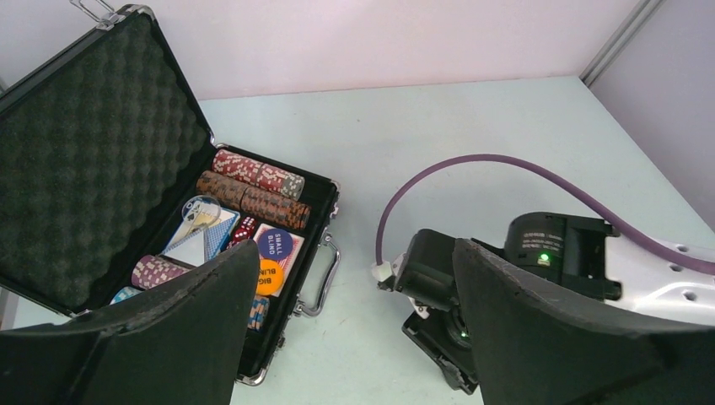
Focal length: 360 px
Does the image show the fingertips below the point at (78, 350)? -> No.
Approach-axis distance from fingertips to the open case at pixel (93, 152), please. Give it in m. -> 0.202m.
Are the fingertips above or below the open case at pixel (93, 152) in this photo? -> Below.
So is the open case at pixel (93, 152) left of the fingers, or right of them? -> Left.
